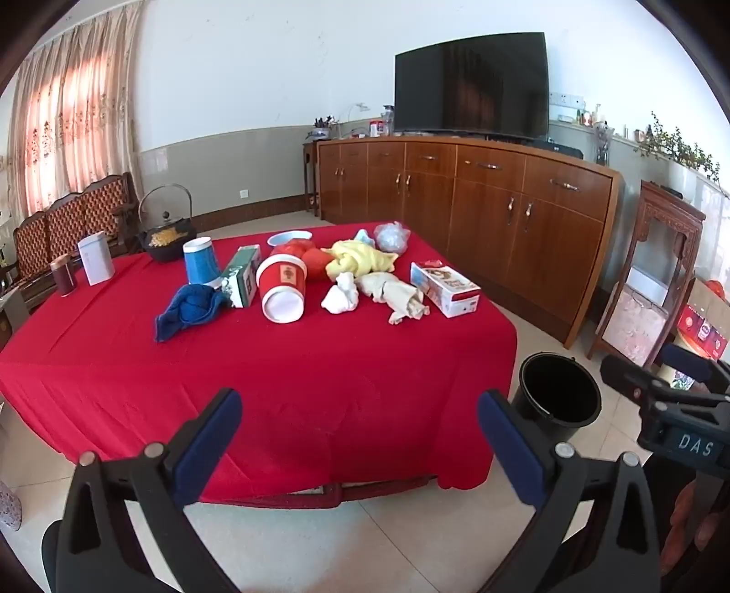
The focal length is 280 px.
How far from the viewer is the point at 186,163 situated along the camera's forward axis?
204.6 cm

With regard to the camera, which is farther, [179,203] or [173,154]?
[179,203]

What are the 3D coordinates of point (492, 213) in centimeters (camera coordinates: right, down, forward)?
(62.3, -45.3, 112.4)

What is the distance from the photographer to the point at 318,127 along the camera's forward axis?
2.368 m

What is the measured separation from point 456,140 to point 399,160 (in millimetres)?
445

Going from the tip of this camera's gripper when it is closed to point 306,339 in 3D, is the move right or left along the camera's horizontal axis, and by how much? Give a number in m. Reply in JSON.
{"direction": "left", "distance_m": 0.060}

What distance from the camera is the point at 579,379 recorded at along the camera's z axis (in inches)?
21.49

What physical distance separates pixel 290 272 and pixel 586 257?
1085mm

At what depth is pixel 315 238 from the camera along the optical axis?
0.653 m

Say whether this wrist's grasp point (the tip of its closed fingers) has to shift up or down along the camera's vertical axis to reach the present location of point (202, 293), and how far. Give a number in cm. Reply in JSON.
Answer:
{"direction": "up", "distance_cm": 6.1}

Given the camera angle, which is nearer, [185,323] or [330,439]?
[185,323]

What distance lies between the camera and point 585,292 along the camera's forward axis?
843 millimetres

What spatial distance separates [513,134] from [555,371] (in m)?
1.222

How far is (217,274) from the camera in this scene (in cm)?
44.0

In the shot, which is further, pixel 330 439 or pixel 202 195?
pixel 202 195

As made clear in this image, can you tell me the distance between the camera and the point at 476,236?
1247 mm

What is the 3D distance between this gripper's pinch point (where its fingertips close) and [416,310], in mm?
203

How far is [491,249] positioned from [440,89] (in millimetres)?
1140

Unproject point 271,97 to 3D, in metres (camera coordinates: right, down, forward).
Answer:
(-0.879, -2.189, 2.139)

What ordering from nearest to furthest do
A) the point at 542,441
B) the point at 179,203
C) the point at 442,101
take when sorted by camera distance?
the point at 542,441 < the point at 442,101 < the point at 179,203

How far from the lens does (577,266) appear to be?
2.770ft

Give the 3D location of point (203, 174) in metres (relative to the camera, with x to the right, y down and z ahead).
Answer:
(-1.513, -1.351, 2.199)

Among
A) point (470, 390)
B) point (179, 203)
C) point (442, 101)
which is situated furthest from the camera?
point (179, 203)

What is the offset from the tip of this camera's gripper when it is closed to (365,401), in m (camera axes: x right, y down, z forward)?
(0.010, 0.082, 0.214)

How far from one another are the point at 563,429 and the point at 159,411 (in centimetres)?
72.8

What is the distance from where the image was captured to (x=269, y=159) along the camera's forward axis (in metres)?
2.490

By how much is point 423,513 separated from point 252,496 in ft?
1.241
